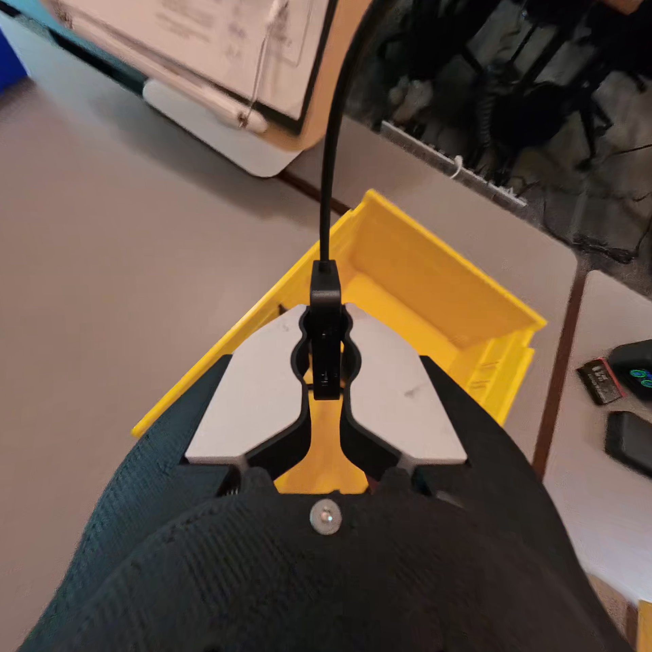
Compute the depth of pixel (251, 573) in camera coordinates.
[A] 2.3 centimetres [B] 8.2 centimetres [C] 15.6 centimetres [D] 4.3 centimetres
[D] 4.3 centimetres
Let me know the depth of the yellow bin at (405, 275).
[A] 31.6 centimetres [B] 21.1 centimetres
[A] 31.6 centimetres
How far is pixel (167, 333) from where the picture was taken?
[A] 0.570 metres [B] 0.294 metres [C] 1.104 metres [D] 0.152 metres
[B] 0.294 metres
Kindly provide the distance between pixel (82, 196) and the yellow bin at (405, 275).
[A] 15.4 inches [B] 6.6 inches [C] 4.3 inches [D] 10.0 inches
[A] 15.4 inches
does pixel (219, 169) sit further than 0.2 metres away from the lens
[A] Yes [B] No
[A] Yes
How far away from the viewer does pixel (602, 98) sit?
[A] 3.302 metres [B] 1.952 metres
[B] 1.952 metres
